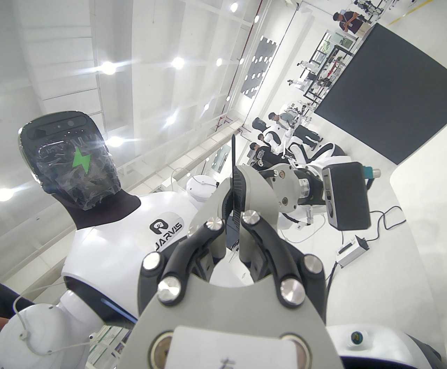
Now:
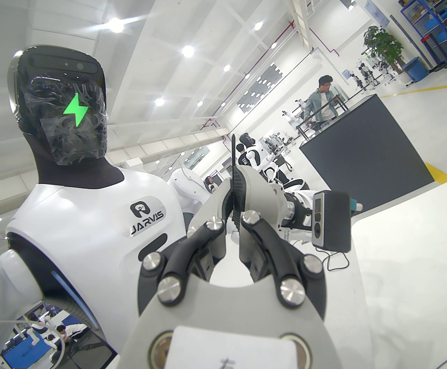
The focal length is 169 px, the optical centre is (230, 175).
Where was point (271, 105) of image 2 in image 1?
[275, 79]
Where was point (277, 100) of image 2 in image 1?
[279, 71]
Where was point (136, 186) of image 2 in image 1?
[153, 207]
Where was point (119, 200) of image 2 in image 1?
[140, 223]
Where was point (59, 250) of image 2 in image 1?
[101, 280]
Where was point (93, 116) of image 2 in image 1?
[97, 160]
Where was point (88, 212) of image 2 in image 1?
[117, 242]
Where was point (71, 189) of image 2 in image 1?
[100, 226]
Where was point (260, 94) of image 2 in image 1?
[260, 73]
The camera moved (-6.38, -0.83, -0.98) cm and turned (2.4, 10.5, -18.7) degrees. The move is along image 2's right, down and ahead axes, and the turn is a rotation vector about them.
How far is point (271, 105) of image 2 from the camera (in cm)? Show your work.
Match in image 1: (275, 79)
Lens distortion: small
With the camera's turn undone = (275, 79) rotated by (-2.4, -10.5, 18.7) degrees = (268, 105)
Parallax in x = 268 - 271 = -3 px, too small to triangulate
Depth ≈ 650.1 cm
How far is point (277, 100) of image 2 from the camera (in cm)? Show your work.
Match in image 1: (279, 71)
Lens distortion: small
With the camera's turn undone = (279, 71) rotated by (-2.4, -10.5, 18.7) degrees = (274, 100)
Parallax in x = 274 - 277 = -3 px, too small to triangulate
Depth ≈ 641.5 cm
